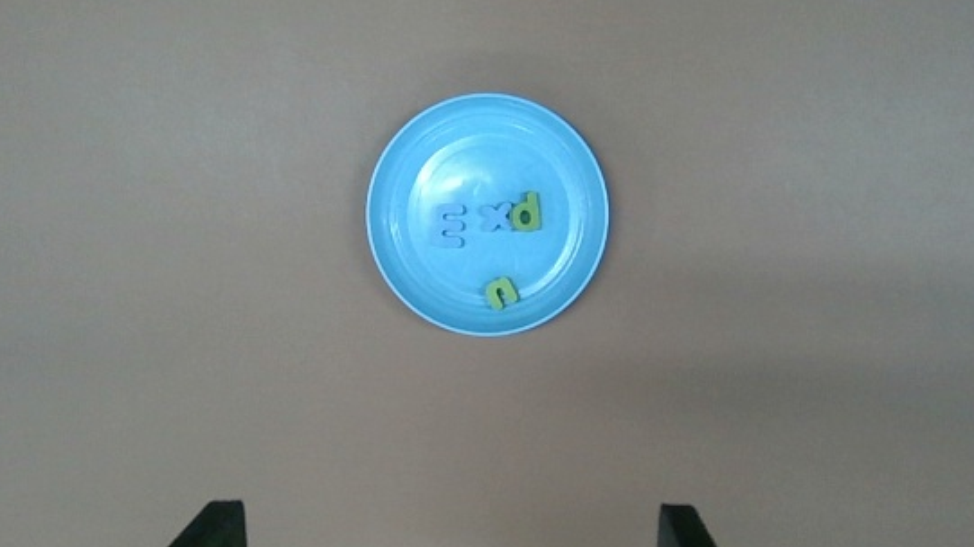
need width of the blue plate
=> 201 mm.
